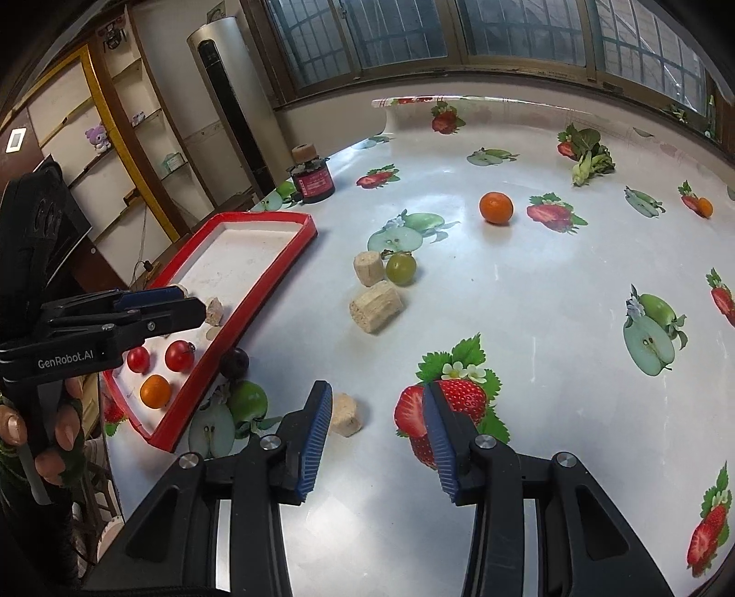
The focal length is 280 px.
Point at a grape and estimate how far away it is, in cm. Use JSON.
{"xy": [402, 264], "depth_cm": 23.6}
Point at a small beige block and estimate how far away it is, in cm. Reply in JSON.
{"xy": [379, 303], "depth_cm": 21.2}
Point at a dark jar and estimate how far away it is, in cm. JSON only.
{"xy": [312, 179], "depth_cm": 37.7}
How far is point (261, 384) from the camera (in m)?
0.216
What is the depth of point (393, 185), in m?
0.382
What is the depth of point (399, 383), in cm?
19.0
